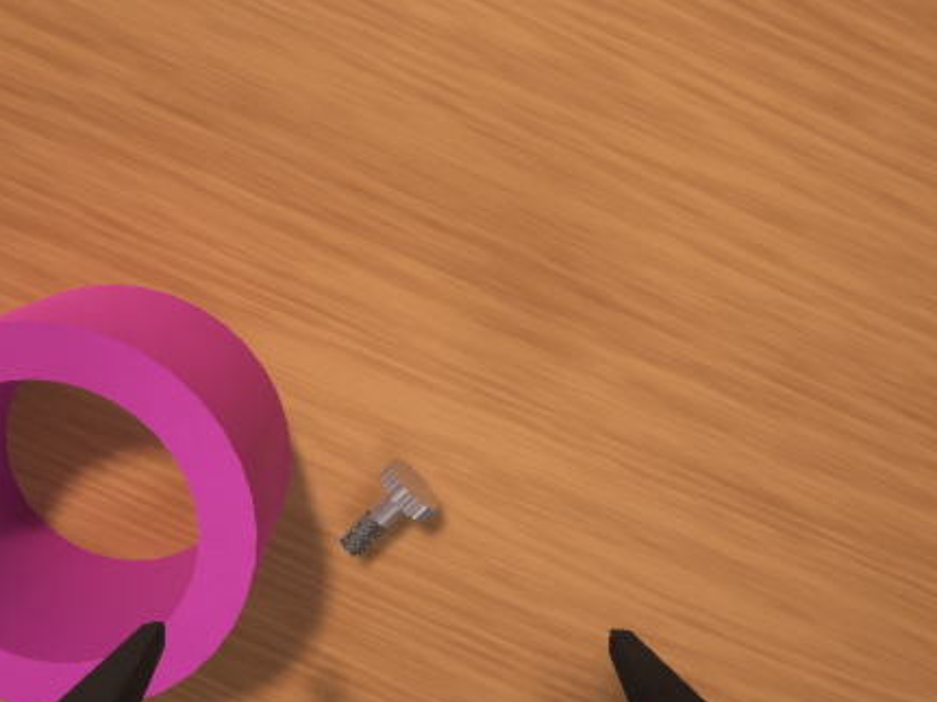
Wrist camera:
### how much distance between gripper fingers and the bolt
63 millimeters

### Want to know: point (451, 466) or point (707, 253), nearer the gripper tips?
Point (451, 466)

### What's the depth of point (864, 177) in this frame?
198 millimeters

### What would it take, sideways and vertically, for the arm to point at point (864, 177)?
130 millimeters to the right, 88 millimeters up

